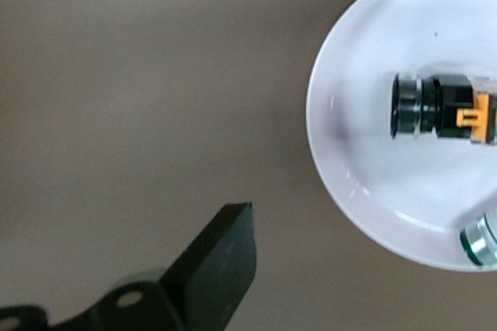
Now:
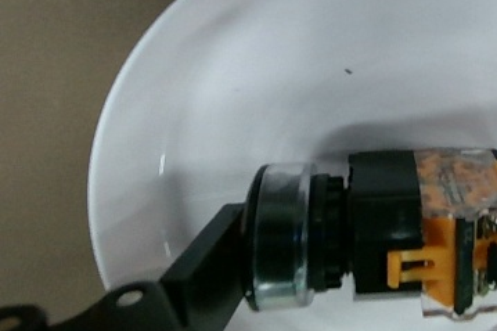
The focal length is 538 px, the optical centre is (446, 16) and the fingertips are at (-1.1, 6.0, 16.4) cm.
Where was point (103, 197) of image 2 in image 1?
[318, 86]
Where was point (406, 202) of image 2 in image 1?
[466, 88]
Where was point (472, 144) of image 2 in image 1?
[495, 75]
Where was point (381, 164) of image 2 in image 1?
[452, 77]
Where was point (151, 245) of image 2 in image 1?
[334, 112]
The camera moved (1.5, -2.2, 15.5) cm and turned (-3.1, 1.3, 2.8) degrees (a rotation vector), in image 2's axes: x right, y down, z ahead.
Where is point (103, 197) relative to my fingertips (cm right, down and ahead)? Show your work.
In image 1: (318, 86)
Lens distortion: small
Without the rotation = (318, 86) rotated by (3.1, -1.3, -2.8) degrees = (309, 63)
Shift in x = 309 - 103 = 206 px
Pixels from centre = 309 - 446 = -137 px
Depth = (focal length * move right - pixels from centre * move ahead) / shift = (538 * 1.5 - (-137) * 15.5) / 206 = (807 - (-2123.5)) / 206 = 2930.5 / 206 = 14.2 cm
Right of the camera ≈ -9.2 cm
Down from the camera ≈ 4.9 cm
From the fingertips = (right, down, depth) - fingertips = (-9.2, 4.9, 14.2) - (-1.1, 6.0, 16.4) = (-8.1, -1.1, -2.2) cm
Is that point where the fingertips would close? no
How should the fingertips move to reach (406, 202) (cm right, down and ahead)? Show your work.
In image 1: (466, 88)
Lens distortion: small
Without the rotation = (466, 88) rotated by (3.1, -1.3, -2.8) degrees = (456, 58)
Shift in y = 58 - 202 = -144 px
Pixels from centre = 58 - 16 = 42 px
Depth = (focal length * move down - pixels from centre * move ahead) / shift = (538 * (-2.2) - 42 * 15.5) / (-144) = (-1183.6 - 651) / (-144) = -1834.6 / (-144) = 12.7 cm
Right of the camera = (x - centre x) * depth / focal length = (406 - 446) * 12.7 / 538 = -0.9 cm
Down from the camera = (y - centre y) * depth / focal length = (202 - 16) * 12.7 / 538 = 4.4 cm
From the fingertips = (right, down, depth) - fingertips = (-0.9, 4.4, 12.7) - (-1.1, 6.0, 16.4) = (0.2, -1.6, -3.7) cm
Is that point where the fingertips would close? no
